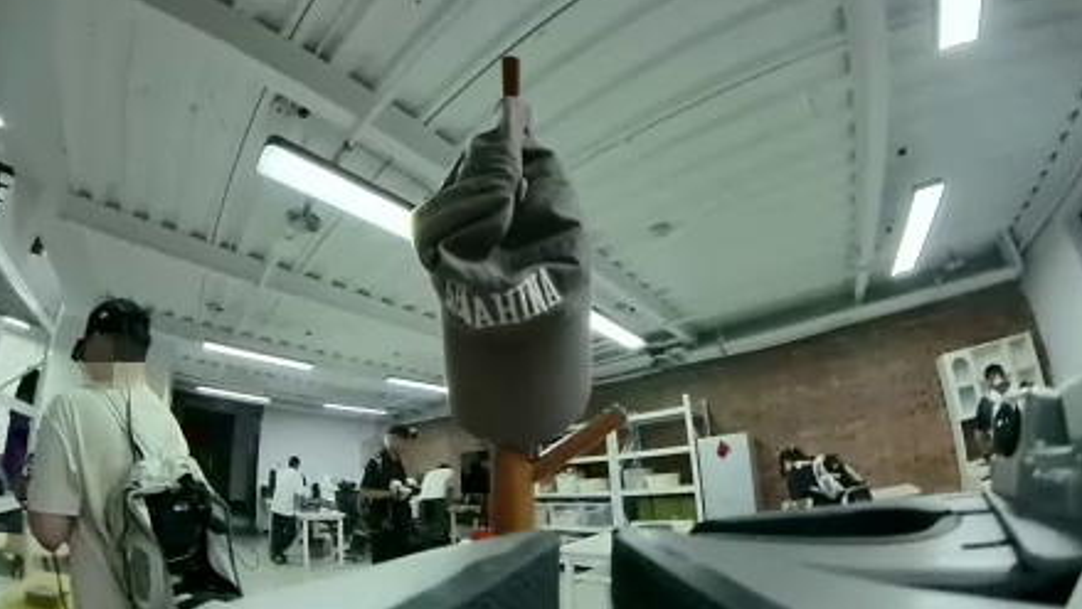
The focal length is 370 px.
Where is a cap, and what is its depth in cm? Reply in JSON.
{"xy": [499, 237], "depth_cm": 21.9}
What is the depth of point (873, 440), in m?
3.132
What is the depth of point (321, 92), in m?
1.058
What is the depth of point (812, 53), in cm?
118.0
